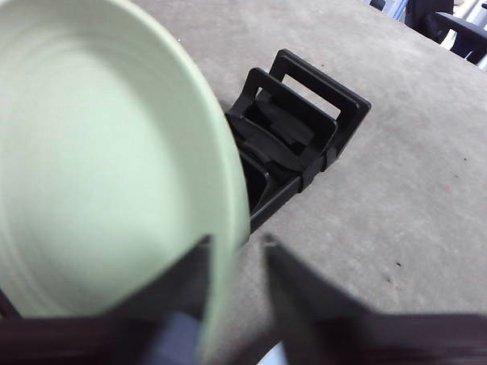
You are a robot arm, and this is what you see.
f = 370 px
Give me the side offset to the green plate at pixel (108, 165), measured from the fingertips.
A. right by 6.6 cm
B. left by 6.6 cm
B. left by 6.6 cm
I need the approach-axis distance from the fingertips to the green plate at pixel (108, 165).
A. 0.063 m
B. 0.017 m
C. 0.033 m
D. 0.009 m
A. 0.063 m
